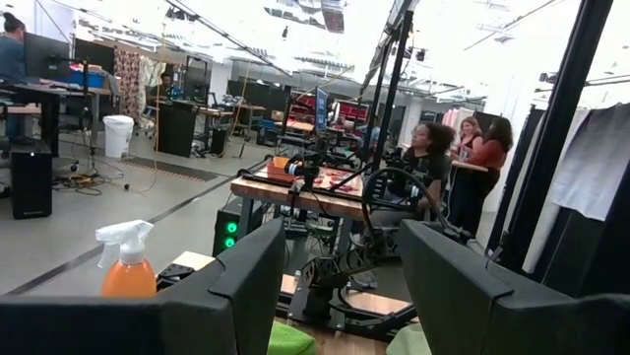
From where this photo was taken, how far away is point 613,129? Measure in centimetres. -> Roughly 241.0 cm.
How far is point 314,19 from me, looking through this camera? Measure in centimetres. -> Roughly 522.2 cm from the viewpoint.
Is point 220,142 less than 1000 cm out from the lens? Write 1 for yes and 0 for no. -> 1
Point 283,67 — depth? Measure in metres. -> Approximately 5.602 m.
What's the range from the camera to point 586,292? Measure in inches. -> Close to 79.8 in.
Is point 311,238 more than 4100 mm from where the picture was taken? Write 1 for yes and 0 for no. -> 0
